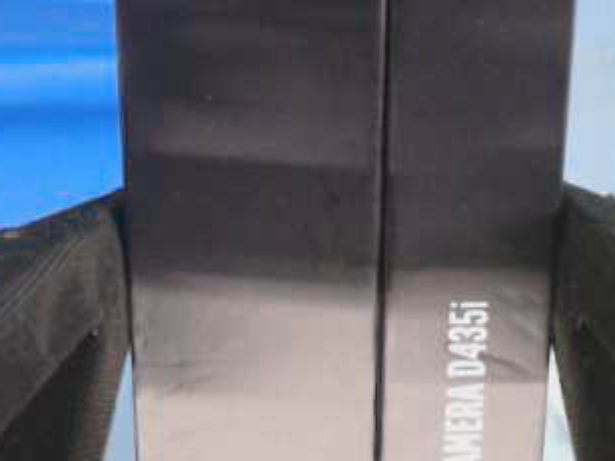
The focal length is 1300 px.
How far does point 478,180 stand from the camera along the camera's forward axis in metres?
0.142

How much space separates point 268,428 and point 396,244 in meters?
0.029

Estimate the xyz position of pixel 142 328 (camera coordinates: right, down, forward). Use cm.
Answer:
(-1.9, 1.1, 15.2)

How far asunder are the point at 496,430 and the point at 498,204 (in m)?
0.029

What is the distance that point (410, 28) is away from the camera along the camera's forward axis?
135 mm

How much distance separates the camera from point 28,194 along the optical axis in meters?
0.416

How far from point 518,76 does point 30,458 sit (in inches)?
2.49

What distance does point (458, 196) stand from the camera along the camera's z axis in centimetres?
14.3

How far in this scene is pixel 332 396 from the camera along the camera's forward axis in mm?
154

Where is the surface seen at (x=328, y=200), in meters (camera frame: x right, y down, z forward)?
(0.002, -0.003, 0.143)

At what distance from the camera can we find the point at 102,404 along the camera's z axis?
0.481ft

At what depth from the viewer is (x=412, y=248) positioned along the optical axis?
5.74 inches

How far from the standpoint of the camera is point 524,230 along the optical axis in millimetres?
145

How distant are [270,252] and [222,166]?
1.2 cm

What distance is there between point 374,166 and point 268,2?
0.070 feet

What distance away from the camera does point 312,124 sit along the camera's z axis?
139 mm

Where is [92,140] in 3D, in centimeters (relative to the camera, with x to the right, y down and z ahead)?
(-6.8, -2.8, 41.1)
